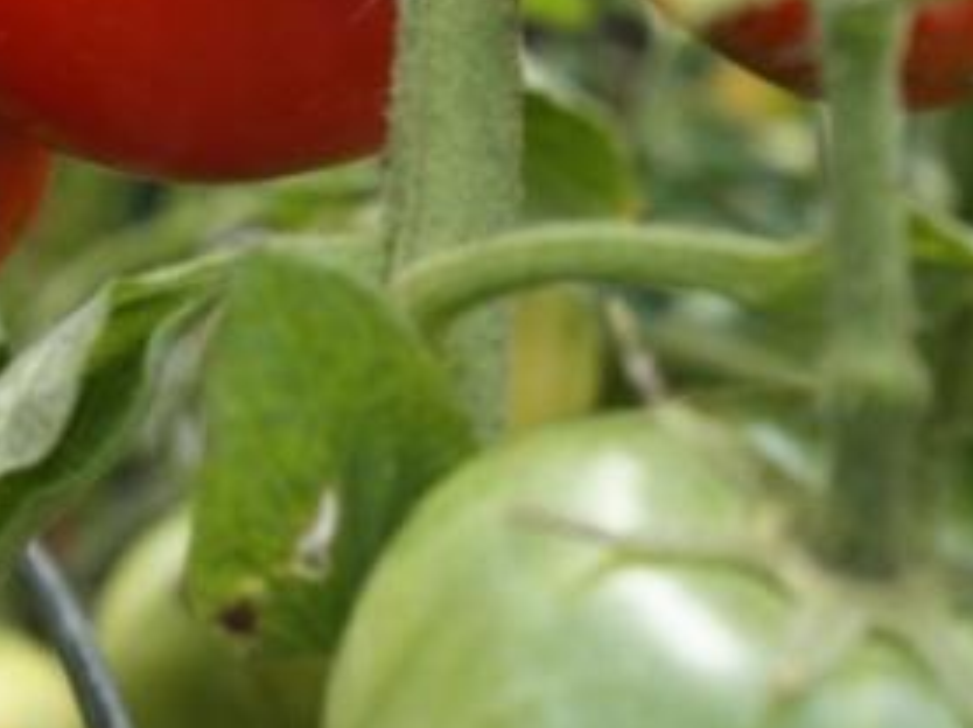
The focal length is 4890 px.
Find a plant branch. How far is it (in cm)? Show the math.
Position in the image: (607, 264)
Edge pixels: (393, 281), (820, 257)
Size in the image = sqrt((820 - 393)^2 + (281 - 257)^2) = 428 px
Physical size: about 3.2 cm
Depth = focal length * physical size / size in the image = 4890 * 3.2 / 428 = 36.6 cm
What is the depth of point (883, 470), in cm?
34.1
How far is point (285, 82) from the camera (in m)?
0.458
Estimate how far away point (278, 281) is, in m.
0.370
